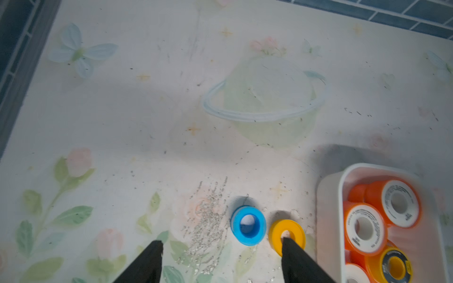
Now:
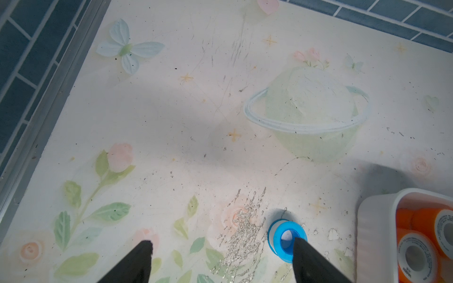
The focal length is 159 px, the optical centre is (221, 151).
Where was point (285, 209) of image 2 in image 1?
[247, 196]
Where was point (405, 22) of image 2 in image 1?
[360, 2]
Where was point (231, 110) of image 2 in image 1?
[189, 105]
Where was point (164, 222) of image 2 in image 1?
[127, 220]
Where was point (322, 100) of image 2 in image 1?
[280, 87]
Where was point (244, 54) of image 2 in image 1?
[201, 48]
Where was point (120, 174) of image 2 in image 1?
[80, 178]
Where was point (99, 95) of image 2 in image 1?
[53, 103]
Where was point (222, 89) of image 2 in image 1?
[180, 85]
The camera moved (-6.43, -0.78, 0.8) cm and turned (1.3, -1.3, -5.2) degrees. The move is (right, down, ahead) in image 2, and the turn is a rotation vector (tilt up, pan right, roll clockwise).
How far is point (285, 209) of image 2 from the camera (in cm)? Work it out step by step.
Match in image 1: (247, 196)
Lens distortion: small
With the camera's turn undone = (247, 196) rotated by (-1.3, 1.3, 5.2) degrees = (247, 202)
Shift in x = 247 - 285 = -38 px
Pixels from centre = 247 - 221 = 26 px
Depth = (focal length * move right - pixels from centre * move ahead) / shift = (159 * (-6.43) - 26 * 0.8) / (-38) = (-1022.37 - 20.8) / (-38) = -1043.17 / (-38) = 27.5 cm
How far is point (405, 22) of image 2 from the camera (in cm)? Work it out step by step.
Match in image 1: (360, 2)
Lens distortion: small, but non-square pixels can throw off triangulation
Depth: about 38.9 cm
